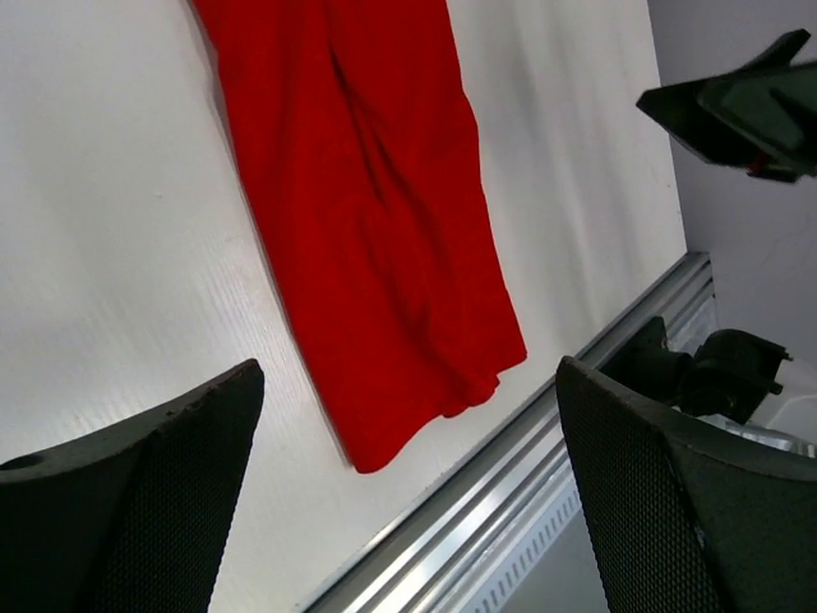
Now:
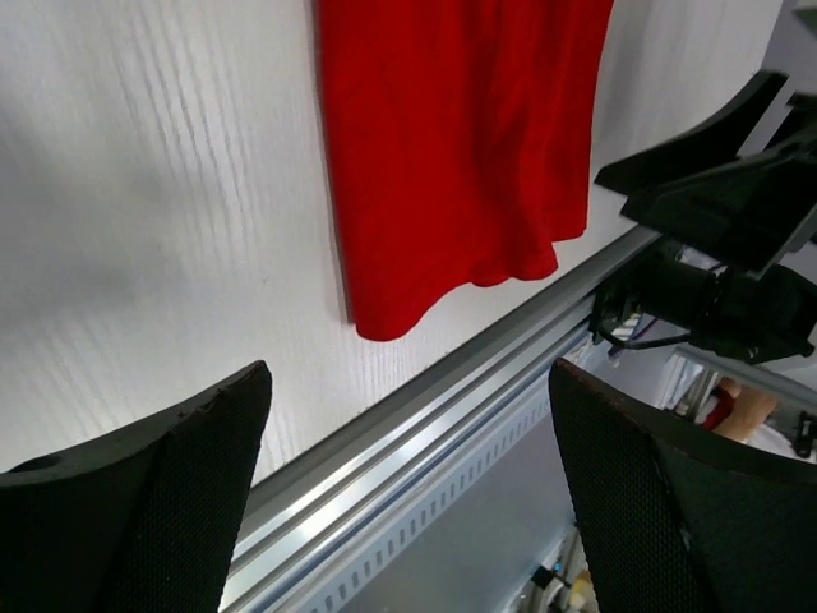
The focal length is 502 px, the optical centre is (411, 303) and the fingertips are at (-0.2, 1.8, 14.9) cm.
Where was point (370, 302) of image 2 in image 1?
[359, 448]
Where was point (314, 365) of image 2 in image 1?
[333, 501]
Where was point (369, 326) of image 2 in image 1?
[364, 464]
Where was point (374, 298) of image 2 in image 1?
[362, 443]
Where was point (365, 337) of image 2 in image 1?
[364, 472]
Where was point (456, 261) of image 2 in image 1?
[420, 404]
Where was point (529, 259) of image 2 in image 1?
[469, 390]
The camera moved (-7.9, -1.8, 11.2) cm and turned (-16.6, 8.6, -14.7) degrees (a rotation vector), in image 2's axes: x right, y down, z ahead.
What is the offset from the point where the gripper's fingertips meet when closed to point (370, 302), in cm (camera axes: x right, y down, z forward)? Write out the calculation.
In image 1: (359, 448)
Lens distortion: small
Without the rotation = (359, 448) rotated by (16.6, -8.6, 14.7) degrees = (268, 275)
Disparity in x = 268 - 370 = -102 px
Pixels from centre = 268 - 411 = -143 px
Depth = (focal length × move right - pixels from centre × move ahead) / disparity = (502 × (-7.9) - (-143) × 11.2) / (-102) = (-3965.8 - (-1601.6)) / (-102) = -2364.2 / (-102) = 23.2 cm
Right of the camera = (x - centre x) × depth / focal length = (370 - 411) × 23.2 / 502 = -1.9 cm
Down from the camera = (y - centre y) × depth / focal length = (302 - 303) × 23.2 / 502 = 0.0 cm
From the fingertips = (right, down, depth) - fingertips = (-1.9, 0.0, 23.2) - (-0.2, 1.8, 14.9) = (-1.7, -1.8, 8.3) cm
Between the fingers? no
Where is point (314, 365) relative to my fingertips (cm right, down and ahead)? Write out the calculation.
In image 1: (333, 501)
Lens distortion: small
Without the rotation = (333, 501) rotated by (16.6, -8.6, 14.7) degrees = (232, 317)
Disparity in x = 232 - 314 = -82 px
Pixels from centre = 232 - 411 = -179 px
Depth = (focal length × move right - pixels from centre × move ahead) / disparity = (502 × (-7.9) - (-179) × 11.2) / (-82) = (-3965.8 - (-2004.8)) / (-82) = -1961 / (-82) = 23.9 cm
Right of the camera = (x - centre x) × depth / focal length = (314 - 411) × 23.9 / 502 = -4.6 cm
Down from the camera = (y - centre y) × depth / focal length = (365 - 303) × 23.9 / 502 = 3.0 cm
From the fingertips = (right, down, depth) - fingertips = (-4.6, 3.0, 23.9) - (-0.2, 1.8, 14.9) = (-4.4, 1.2, 9.0) cm
Between the fingers? no
